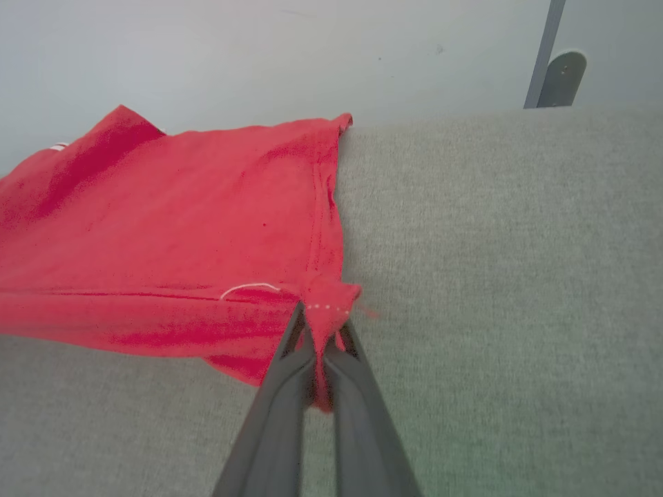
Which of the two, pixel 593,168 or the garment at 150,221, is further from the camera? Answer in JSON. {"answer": "garment at 150,221"}
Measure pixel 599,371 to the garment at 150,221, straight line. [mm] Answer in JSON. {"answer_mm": 272}
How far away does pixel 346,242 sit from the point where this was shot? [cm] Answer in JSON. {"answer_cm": 20.7}
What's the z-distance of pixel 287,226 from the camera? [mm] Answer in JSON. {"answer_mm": 213}
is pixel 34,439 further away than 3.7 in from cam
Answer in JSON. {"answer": true}
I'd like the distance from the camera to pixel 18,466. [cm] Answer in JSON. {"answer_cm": 16.5}
